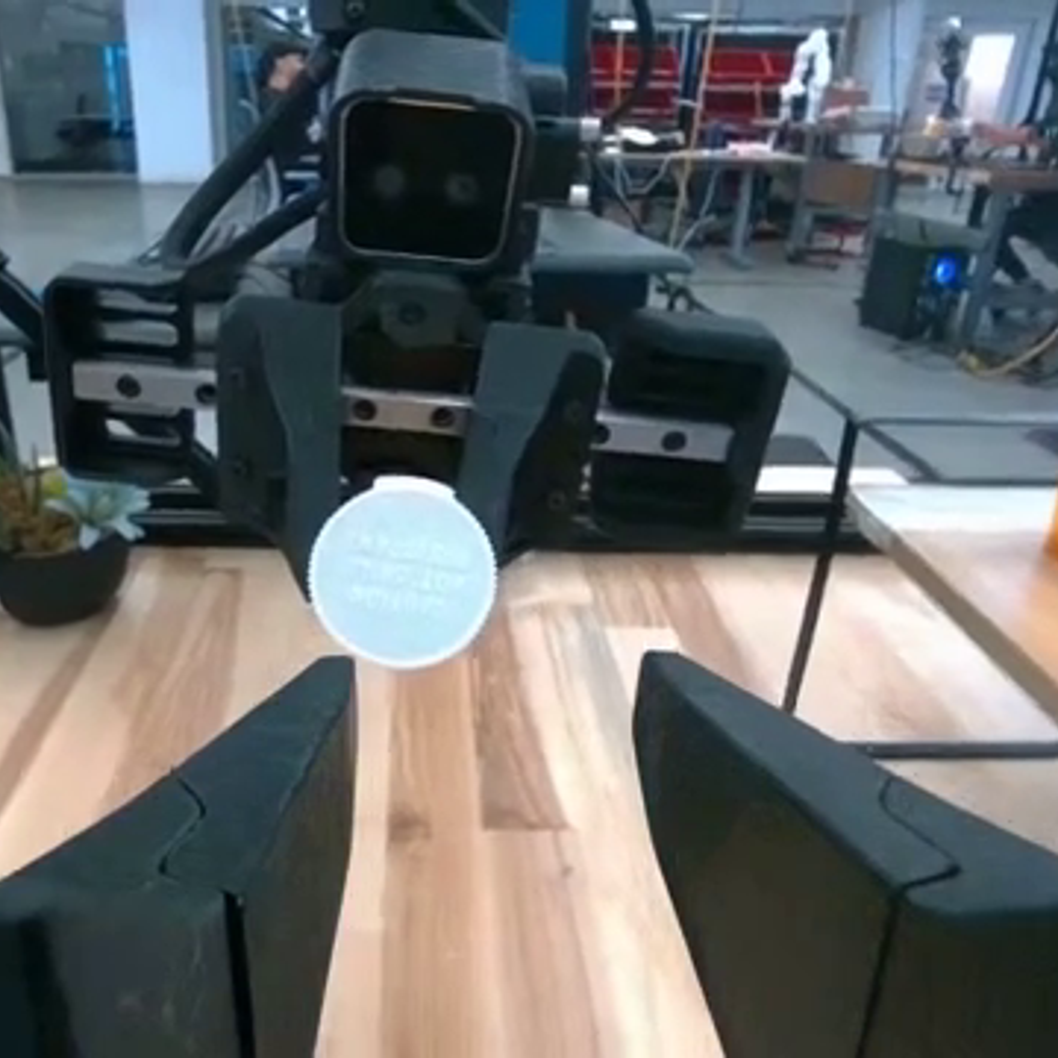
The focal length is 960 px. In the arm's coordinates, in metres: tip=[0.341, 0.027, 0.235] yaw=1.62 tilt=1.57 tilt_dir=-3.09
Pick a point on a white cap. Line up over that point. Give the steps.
White cap: pixel (401, 574)
Where the gripper would land: below the image
Gap right in the image: about -0.012 m
Gap up in the image: about 0.026 m
Image right, in the arm's axes = (cos(yaw), sin(yaw)) = (cos(1.62), sin(1.62)) = (-0.049, 0.999)
Image up, in the arm's axes = (-sin(yaw), cos(yaw)) = (-0.999, -0.049)
Move = gap right * image right + gap up * image up = -0.012 * (-0.049, 0.999) + 0.026 * (-0.999, -0.049) = (-0.025, -0.013) m
Target = tip + move = (0.341, 0.027) + (-0.025, -0.013) = (0.316, 0.014) m
Distance to move = sqrt((-0.025)^2 + (-0.013)^2) = 0.028 m
Lined up to begin with (within 0.02 m)? 0.028 >= 0.02, so no
